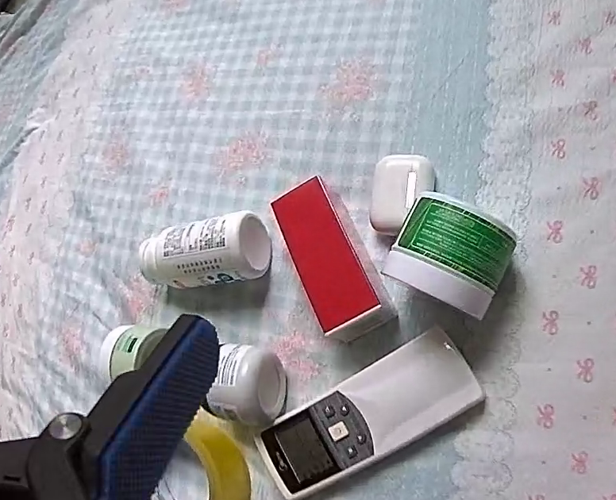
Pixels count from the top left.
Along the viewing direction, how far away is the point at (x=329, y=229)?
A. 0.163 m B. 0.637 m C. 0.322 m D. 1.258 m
C
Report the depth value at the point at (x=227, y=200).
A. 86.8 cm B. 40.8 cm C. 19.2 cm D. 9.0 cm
B
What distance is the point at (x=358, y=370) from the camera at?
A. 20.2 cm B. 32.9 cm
B
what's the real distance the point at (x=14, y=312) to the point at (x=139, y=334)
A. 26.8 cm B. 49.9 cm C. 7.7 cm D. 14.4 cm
A
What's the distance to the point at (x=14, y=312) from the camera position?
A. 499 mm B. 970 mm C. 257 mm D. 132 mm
A
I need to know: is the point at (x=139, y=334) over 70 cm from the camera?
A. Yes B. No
B
